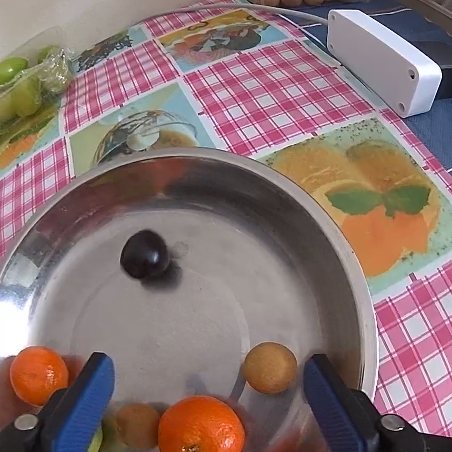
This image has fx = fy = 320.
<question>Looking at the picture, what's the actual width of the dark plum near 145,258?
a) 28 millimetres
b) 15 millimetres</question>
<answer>a</answer>
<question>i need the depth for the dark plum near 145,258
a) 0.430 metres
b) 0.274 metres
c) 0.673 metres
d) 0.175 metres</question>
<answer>d</answer>
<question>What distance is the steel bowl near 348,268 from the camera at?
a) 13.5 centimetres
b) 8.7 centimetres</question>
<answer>a</answer>
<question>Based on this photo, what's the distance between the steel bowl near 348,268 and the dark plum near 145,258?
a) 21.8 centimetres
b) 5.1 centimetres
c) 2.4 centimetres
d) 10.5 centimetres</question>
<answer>d</answer>
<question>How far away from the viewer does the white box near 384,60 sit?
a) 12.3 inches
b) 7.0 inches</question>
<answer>b</answer>
